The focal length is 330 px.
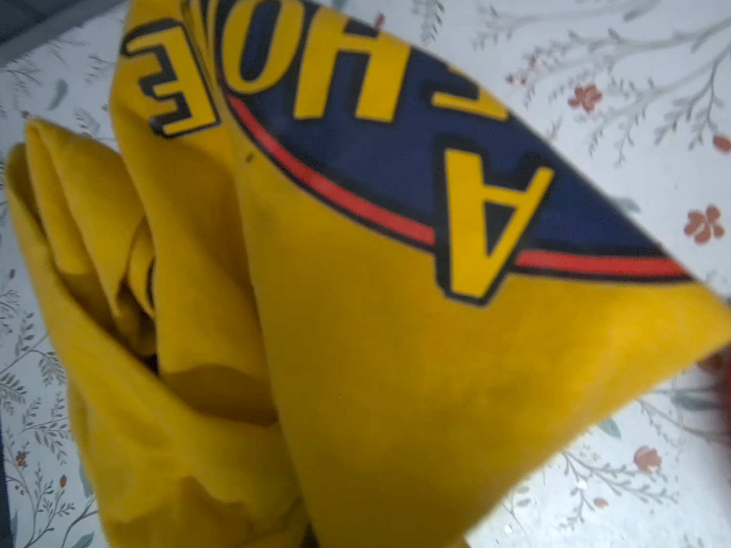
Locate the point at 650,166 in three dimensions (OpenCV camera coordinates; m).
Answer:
(0.142, -0.050, 0.164)

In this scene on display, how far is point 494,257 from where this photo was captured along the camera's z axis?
0.062 m

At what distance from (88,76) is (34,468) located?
0.973ft

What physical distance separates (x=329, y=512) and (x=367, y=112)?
0.078 m

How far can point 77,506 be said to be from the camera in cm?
24.8

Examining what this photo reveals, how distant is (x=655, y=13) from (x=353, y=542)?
9.70 inches

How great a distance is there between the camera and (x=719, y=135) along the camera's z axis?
0.517ft

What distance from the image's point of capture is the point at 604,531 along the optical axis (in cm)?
16.4

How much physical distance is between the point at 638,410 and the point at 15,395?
441 millimetres

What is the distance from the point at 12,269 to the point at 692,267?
0.468 metres

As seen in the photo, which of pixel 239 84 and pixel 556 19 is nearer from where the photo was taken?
pixel 239 84

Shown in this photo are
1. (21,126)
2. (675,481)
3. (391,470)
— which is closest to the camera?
(391,470)

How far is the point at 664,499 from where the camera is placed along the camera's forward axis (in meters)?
0.159

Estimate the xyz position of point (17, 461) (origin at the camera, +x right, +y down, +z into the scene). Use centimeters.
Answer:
(-28.8, 14.6, 26.5)

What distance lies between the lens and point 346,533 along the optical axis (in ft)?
0.210

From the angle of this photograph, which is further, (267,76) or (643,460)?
(643,460)

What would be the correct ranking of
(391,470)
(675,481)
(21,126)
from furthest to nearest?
(21,126), (675,481), (391,470)

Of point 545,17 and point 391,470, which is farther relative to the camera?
point 545,17

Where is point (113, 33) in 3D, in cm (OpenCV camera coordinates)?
(-19.2, -17.1, 25.0)

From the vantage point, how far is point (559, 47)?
176 mm

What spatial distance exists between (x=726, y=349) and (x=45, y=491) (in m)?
0.458

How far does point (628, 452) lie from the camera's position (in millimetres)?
163

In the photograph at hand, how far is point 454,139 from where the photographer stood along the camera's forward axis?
0.210ft
